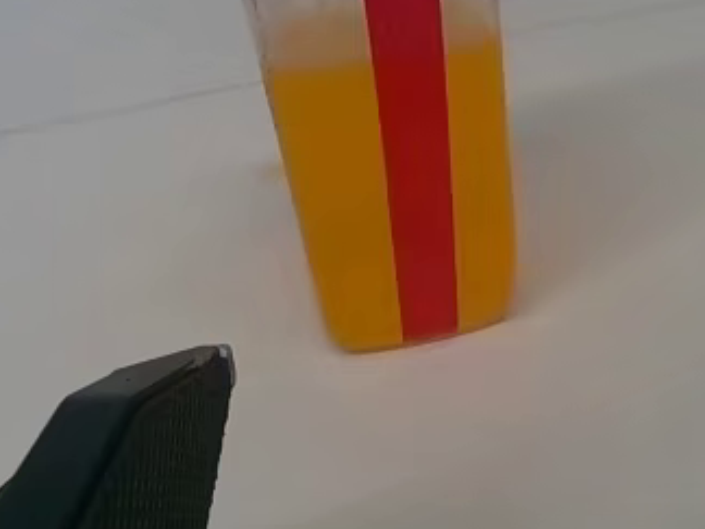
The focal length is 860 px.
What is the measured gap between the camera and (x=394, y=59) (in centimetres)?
15.0

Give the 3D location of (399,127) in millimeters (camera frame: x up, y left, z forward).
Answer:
(25, -9, 156)

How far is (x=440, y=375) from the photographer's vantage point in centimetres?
17.5

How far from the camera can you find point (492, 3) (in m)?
0.149

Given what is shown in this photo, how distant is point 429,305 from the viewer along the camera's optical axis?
0.583 ft

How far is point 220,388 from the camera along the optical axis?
0.100 meters

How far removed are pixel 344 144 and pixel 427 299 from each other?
1.51 inches

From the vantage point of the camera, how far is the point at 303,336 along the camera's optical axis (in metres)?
0.191

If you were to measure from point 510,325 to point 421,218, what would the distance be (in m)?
0.035

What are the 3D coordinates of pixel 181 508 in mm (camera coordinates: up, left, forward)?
(-24, 16, 85)

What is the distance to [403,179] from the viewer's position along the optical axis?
0.162m

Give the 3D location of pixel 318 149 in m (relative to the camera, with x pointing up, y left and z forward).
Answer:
(0.021, 0.005, 0.158)

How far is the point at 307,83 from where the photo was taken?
152 millimetres

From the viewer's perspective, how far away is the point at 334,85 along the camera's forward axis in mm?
152

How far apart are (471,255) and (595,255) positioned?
0.040 m
